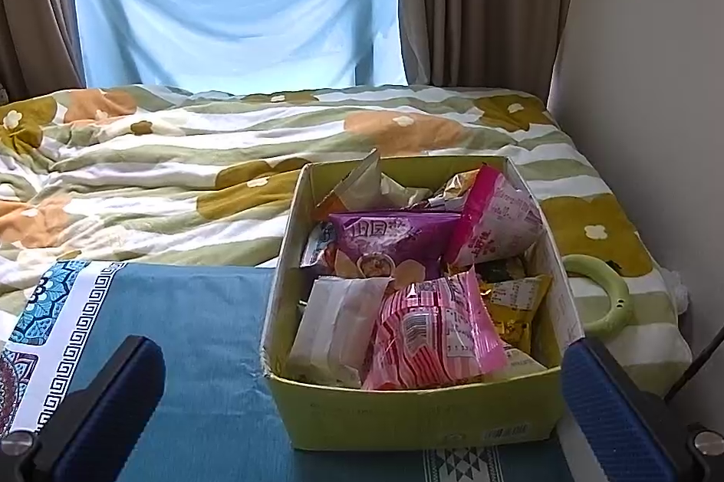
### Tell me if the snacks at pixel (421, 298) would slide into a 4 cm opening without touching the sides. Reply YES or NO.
NO

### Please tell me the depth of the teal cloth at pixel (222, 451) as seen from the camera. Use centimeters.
38.0 cm

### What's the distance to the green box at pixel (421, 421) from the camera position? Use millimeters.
333 mm

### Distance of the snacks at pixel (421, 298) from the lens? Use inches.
13.5 in

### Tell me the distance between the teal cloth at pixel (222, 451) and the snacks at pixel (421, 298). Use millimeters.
236 mm

